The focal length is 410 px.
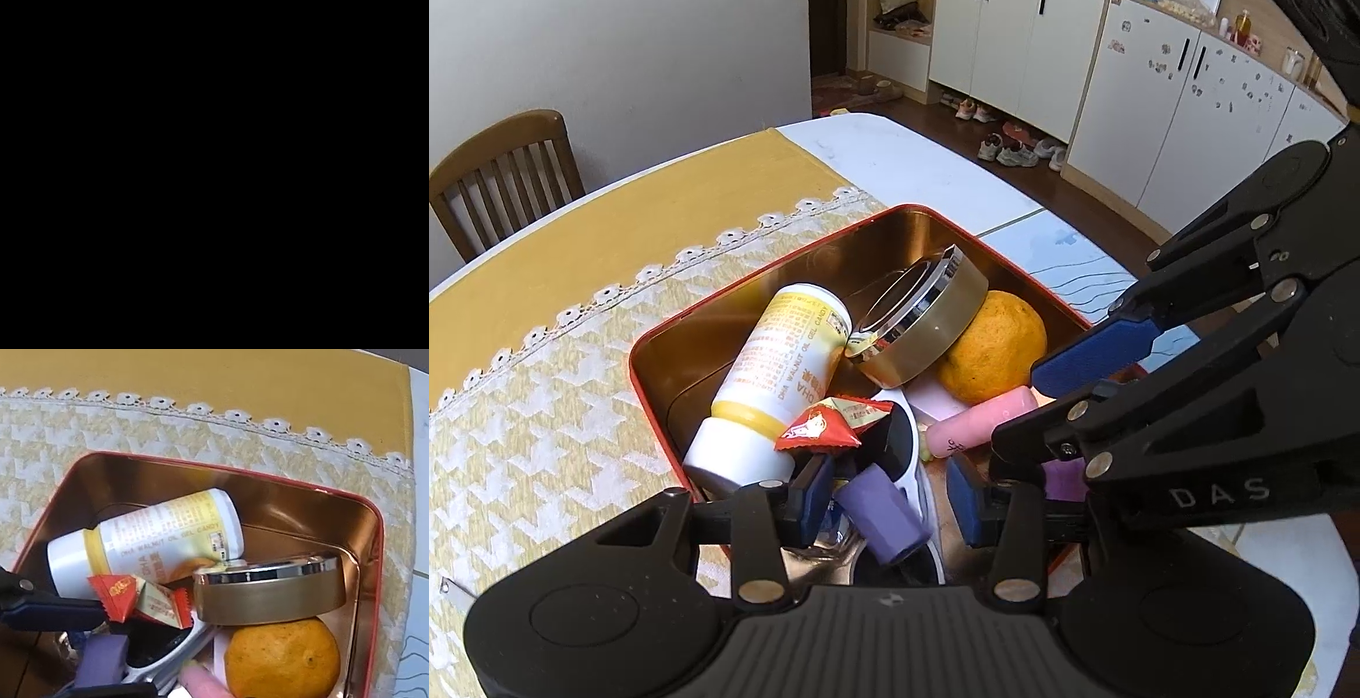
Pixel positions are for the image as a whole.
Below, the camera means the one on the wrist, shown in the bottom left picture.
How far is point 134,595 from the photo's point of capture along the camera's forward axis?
194 mm

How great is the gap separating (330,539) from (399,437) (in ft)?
0.50

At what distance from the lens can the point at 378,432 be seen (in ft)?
1.09

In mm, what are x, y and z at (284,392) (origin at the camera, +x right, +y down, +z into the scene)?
(64, -123, 365)

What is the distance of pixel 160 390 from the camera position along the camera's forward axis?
37.4cm

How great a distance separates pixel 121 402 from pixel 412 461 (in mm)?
258

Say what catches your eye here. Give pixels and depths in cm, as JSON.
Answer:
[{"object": "orange", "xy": [282, 665], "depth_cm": 15.4}, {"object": "round jar", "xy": [271, 590], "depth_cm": 16.7}, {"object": "bottle", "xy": [155, 546], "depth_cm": 21.2}, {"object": "tin", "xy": [374, 588], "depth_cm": 18.7}]

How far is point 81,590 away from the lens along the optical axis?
0.674 feet

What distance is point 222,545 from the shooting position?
0.22 meters

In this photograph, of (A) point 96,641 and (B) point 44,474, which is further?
(B) point 44,474

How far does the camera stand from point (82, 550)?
0.21 m

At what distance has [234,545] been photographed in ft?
0.73

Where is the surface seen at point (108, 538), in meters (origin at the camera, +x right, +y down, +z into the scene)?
(-0.055, 0.007, 0.212)

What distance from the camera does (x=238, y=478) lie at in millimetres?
229

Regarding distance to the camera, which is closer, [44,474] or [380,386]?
[44,474]

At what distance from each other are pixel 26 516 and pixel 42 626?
154 mm

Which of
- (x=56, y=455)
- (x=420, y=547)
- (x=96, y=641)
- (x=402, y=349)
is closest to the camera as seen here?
(x=96, y=641)

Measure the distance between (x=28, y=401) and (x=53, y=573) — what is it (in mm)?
265
